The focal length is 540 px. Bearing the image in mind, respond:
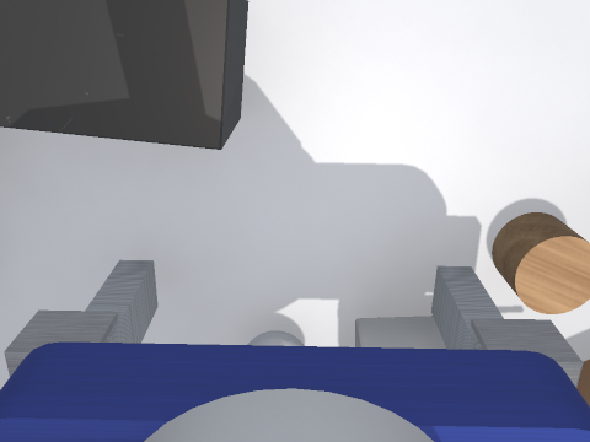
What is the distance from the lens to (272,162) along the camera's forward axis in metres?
0.178

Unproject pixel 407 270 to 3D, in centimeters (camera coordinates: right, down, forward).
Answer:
(4.0, 1.8, 19.2)

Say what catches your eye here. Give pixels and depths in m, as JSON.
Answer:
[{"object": "block", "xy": [111, 68], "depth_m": 0.124}, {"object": "cylinder", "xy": [547, 263], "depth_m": 0.166}]

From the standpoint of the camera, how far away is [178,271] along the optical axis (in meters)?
0.193

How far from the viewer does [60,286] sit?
0.195m

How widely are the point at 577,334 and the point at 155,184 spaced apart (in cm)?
16.1

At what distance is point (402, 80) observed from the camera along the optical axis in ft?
0.554

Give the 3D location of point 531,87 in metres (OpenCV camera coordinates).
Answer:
(0.074, -0.042, 0.169)

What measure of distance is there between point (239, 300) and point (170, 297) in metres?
0.025

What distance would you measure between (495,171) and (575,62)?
0.131 feet

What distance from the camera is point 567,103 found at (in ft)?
0.561

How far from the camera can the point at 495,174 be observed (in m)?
0.179

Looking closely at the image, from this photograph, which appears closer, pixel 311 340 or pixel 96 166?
pixel 96 166

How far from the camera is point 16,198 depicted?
18.4 centimetres

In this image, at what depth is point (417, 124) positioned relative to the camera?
0.174 meters

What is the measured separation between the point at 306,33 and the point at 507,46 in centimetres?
6.1

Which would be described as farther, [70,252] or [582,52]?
[70,252]
